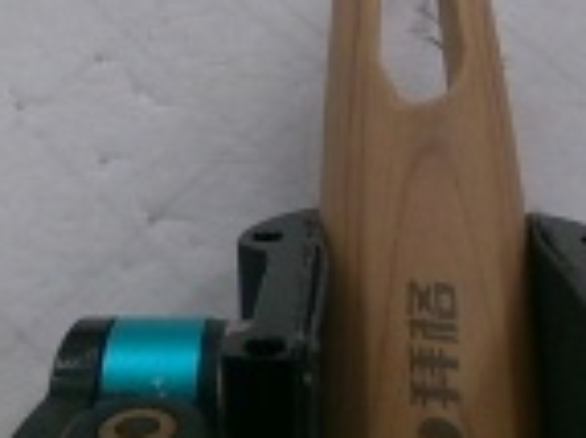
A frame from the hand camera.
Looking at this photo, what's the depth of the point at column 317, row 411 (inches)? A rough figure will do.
Around 3 in.
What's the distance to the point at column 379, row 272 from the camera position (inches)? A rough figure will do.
Around 3 in.
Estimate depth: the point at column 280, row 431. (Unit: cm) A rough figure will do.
Around 7 cm.
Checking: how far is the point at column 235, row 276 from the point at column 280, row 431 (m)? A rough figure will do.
Around 0.05 m.
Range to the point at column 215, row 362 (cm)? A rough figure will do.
Around 7 cm.
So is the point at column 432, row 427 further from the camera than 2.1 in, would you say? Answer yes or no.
Yes.
